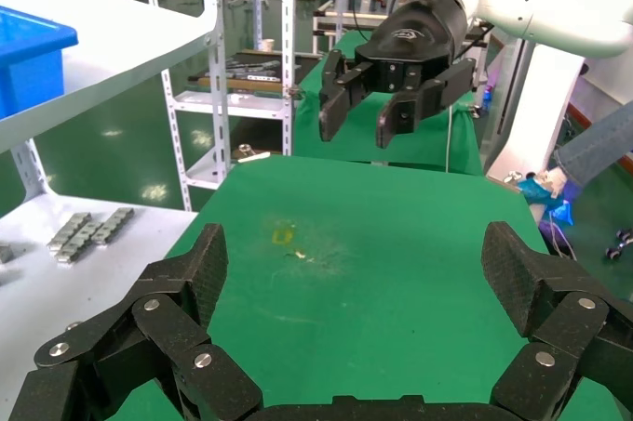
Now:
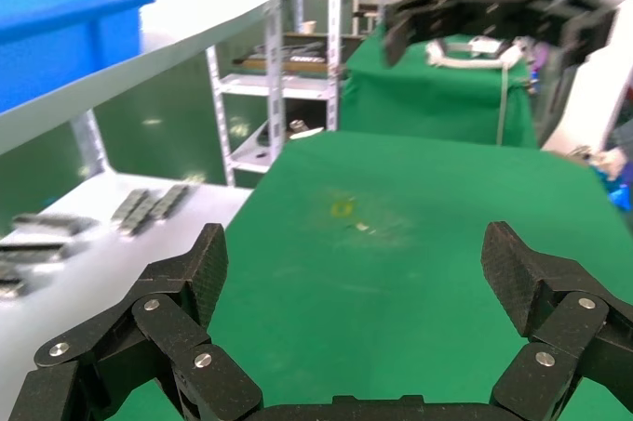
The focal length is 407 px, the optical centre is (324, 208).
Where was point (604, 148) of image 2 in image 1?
[546, 167]
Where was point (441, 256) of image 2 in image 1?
[375, 283]
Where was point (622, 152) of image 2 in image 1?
[562, 171]
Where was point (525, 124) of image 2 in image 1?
[470, 147]
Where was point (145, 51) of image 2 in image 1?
[68, 91]
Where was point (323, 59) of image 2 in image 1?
[278, 79]
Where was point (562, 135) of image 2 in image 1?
[509, 153]
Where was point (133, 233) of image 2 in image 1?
[72, 260]
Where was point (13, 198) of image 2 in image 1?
out of view
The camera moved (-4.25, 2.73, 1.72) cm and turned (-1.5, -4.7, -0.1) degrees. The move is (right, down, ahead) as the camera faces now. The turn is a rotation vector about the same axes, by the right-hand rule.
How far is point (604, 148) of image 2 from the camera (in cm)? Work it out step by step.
Match in image 1: (546, 167)
Lens distortion: small
Without the rotation = (546, 167) rotated by (1.5, 4.7, 0.1) degrees = (592, 154)
Parallax in x = 592 - 604 = -12 px
Pixels from centre = 592 - 324 = 268 px
Depth = (focal length · move right - pixels from centre · move ahead) / parallax = (407 · (-4.25) - 268 · 1.72) / (-12) = (-1729.75 - 460.96) / (-12) = -2190.71 / (-12) = 182.6 cm
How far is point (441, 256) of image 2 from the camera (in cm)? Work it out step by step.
Match in image 1: (375, 283)
Lens distortion: small
Without the rotation = (375, 283) rotated by (1.5, 4.7, 0.1) degrees = (409, 273)
Parallax in x = 409 - 441 = -32 px
Pixels from centre = 409 - 324 = 85 px
Depth = (focal length · move right - pixels from centre · move ahead) / parallax = (407 · (-4.25) - 85 · 1.72) / (-32) = (-1729.75 - 146.2) / (-32) = -1875.95 / (-32) = 58.6 cm
